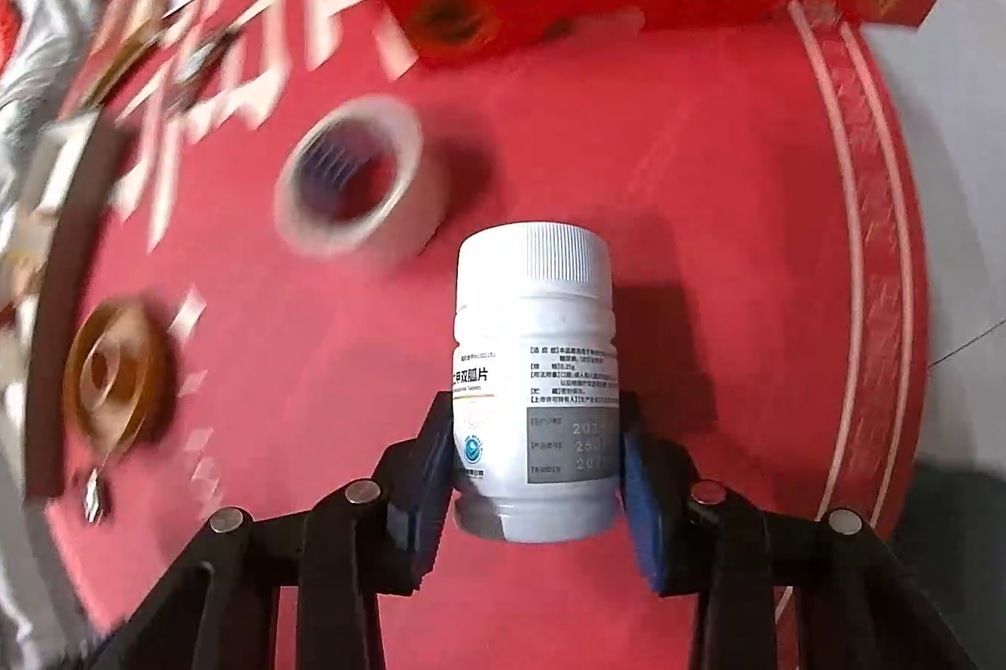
1. If the arm is centered on the tape roll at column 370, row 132 and needs to be centered on the white pill bottle at column 533, row 366, does it move right or left in the camera view?
right
2. Would the white pill bottle at column 533, row 366 have a bigger row number than the tape roll in an image array where row 0 is the top?
yes
3. If my eyes are on the white pill bottle at column 533, row 366 and I'm where the camera is, should I glance right or left to spot the tape roll?
left
4. A helper must lay a rope straight from the camera to one object. Which requires the longest rope, the tape roll or the white pill bottle at column 533, row 366?
the tape roll
5. With pixel rows counted downward from the top edge, which has the larger row number, the tape roll or the white pill bottle at column 533, row 366?
the white pill bottle
